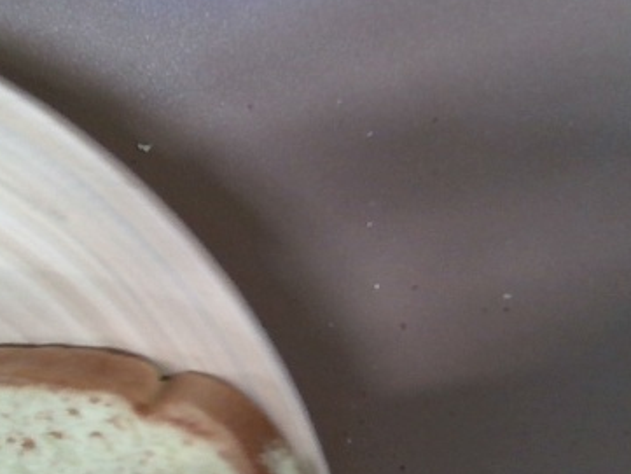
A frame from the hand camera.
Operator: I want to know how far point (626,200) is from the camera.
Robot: 17.3 centimeters
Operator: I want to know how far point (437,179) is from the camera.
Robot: 17.4 centimeters
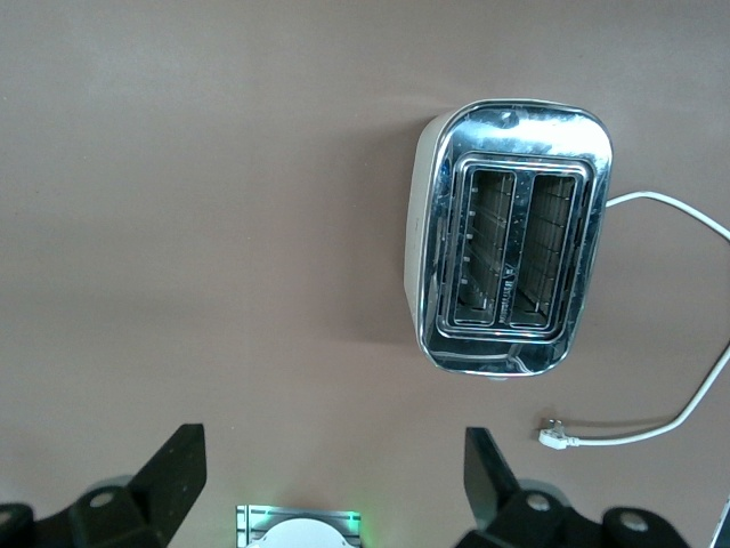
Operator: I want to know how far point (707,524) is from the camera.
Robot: 69.8 centimeters
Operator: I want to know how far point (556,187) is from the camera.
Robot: 39.5 centimeters
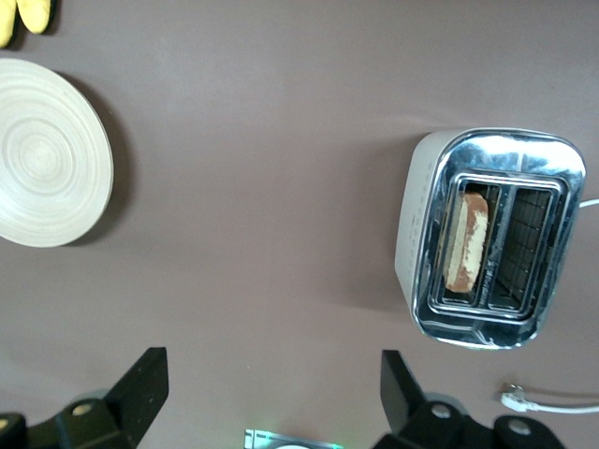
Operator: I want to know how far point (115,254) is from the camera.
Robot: 65.0 centimeters
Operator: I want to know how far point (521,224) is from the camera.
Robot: 42.3 centimeters
